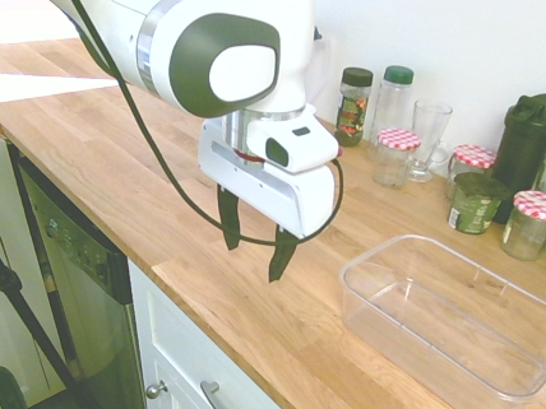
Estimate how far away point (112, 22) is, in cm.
43.3
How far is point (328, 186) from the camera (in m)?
0.524
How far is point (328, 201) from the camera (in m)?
0.532
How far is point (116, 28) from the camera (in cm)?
43.1
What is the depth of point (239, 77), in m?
0.416
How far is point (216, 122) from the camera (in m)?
0.582
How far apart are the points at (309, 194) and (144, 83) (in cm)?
18.4
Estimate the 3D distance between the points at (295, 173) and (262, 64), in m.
0.114
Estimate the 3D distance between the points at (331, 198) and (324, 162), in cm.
4.1
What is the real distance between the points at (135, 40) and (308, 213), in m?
0.222
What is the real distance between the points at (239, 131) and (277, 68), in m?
0.090
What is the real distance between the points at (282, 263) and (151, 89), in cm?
25.3
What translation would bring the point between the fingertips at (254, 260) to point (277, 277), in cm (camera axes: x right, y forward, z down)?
3.1, -3.0, 2.1
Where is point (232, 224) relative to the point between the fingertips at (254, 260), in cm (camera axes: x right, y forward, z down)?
-2.8, -0.5, -4.7
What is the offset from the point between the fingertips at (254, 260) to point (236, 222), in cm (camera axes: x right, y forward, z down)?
-2.3, -0.2, -5.0
